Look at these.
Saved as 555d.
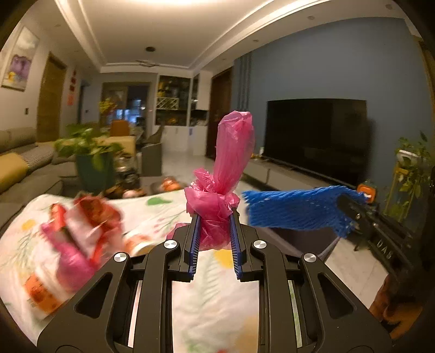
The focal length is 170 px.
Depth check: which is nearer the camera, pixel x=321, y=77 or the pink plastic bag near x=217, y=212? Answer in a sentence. Between pixel x=321, y=77 and the pink plastic bag near x=217, y=212, the one that comes first in depth is the pink plastic bag near x=217, y=212.
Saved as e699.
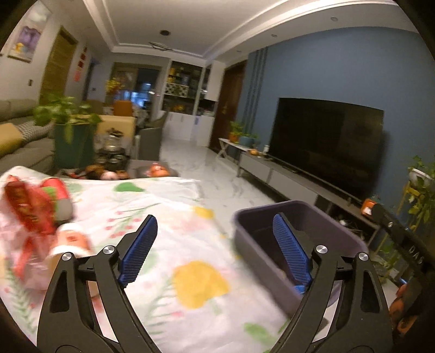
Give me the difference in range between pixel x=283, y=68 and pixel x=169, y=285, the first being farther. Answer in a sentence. The distance from the camera to pixel x=283, y=68 exceeds that to pixel x=169, y=285 by 6.0ft.
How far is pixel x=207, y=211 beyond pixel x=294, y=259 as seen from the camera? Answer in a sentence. Relative to the camera, pixel x=207, y=211 is deeper than pixel x=294, y=259 by 0.9ft.
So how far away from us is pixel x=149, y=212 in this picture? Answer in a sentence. Pixel x=149, y=212 sits 0.9ft from the camera.
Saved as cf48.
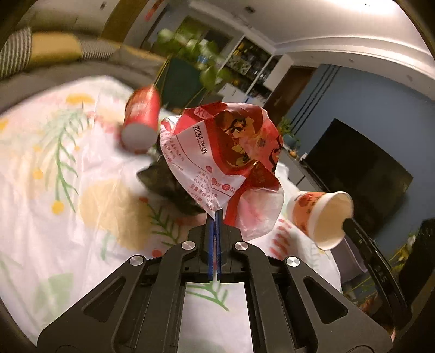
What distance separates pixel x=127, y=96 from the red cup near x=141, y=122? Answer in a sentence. Measured in 3D, the distance from pixel x=127, y=96 to the red cup near x=141, y=122 is 0.7ft.
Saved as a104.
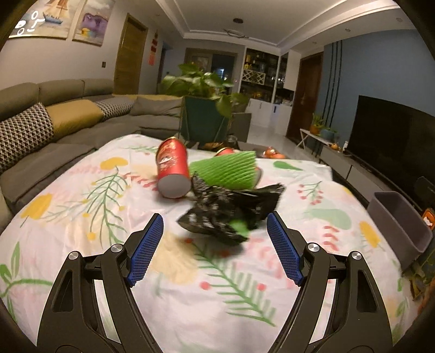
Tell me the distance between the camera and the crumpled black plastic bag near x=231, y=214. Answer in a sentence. The estimated depth of the crumpled black plastic bag near x=231, y=214 from the camera is 0.6ft.
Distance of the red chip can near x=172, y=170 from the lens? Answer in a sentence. The z-distance from the camera to the red chip can near x=172, y=170 is 0.8ft.
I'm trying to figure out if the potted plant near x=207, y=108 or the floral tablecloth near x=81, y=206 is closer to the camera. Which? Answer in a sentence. Between the potted plant near x=207, y=108 and the floral tablecloth near x=81, y=206, the one that comes first in depth is the floral tablecloth.
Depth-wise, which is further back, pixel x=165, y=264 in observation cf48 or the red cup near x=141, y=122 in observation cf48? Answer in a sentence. For pixel x=165, y=264 in observation cf48 versus the red cup near x=141, y=122 in observation cf48, the deeper object is the red cup near x=141, y=122 in observation cf48.
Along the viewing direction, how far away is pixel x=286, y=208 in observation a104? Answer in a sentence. Pixel x=286, y=208 in observation a104 appears at a camera distance of 0.8ft.
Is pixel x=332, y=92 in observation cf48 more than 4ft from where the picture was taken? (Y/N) Y
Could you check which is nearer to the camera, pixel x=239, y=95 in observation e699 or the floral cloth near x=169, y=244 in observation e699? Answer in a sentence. From the camera's viewpoint, the closer of pixel x=239, y=95 in observation e699 and the floral cloth near x=169, y=244 in observation e699 is the floral cloth near x=169, y=244 in observation e699.
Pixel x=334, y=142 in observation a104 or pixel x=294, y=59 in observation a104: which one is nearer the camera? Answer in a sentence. Between pixel x=294, y=59 in observation a104 and pixel x=334, y=142 in observation a104, the nearer to the camera turns out to be pixel x=334, y=142 in observation a104.
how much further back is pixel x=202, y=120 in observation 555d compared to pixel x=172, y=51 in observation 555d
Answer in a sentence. Pixel x=202, y=120 in observation 555d sits deeper in the scene than pixel x=172, y=51 in observation 555d, by 5.0ft.
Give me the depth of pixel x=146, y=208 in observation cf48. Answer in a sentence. Pixel x=146, y=208 in observation cf48 lies at roughly 0.5ft from the camera.
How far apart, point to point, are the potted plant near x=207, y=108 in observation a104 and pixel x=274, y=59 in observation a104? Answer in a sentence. Taking depth into account, the potted plant near x=207, y=108 in observation a104 and pixel x=274, y=59 in observation a104 are 15.7ft apart.
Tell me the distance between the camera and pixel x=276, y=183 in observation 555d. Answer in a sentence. The depth of pixel x=276, y=183 in observation 555d is 5.8ft.
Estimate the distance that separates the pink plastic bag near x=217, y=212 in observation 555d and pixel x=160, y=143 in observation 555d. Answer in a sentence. The 3D distance between the pink plastic bag near x=217, y=212 in observation 555d and pixel x=160, y=143 in observation 555d comes to 6.9ft.
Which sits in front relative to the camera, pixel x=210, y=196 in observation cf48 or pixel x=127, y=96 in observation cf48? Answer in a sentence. Between pixel x=210, y=196 in observation cf48 and pixel x=127, y=96 in observation cf48, the one closer to the camera is pixel x=210, y=196 in observation cf48.
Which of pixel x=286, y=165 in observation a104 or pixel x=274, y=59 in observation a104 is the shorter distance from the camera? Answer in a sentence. Between pixel x=286, y=165 in observation a104 and pixel x=274, y=59 in observation a104, the one more in the foreground is pixel x=286, y=165 in observation a104.
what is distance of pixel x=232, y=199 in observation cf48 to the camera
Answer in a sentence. In camera coordinates, pixel x=232, y=199 in observation cf48 has a depth of 0.4ft.
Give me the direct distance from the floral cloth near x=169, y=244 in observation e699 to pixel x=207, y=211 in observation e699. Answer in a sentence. Measured in 3D, the distance from the floral cloth near x=169, y=244 in observation e699 to pixel x=207, y=211 in observation e699 is 0.4ft.
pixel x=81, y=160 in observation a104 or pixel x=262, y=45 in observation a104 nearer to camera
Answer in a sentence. Comparing pixel x=81, y=160 in observation a104 and pixel x=262, y=45 in observation a104, the smaller distance from the camera belongs to pixel x=81, y=160 in observation a104.
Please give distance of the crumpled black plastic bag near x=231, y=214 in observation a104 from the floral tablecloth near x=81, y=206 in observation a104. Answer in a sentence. From the crumpled black plastic bag near x=231, y=214 in observation a104 to the floral tablecloth near x=81, y=206 in observation a104 it is 0.7ft.
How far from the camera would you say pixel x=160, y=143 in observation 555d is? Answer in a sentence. From where the picture was taken, pixel x=160, y=143 in observation 555d is about 6.8ft away.
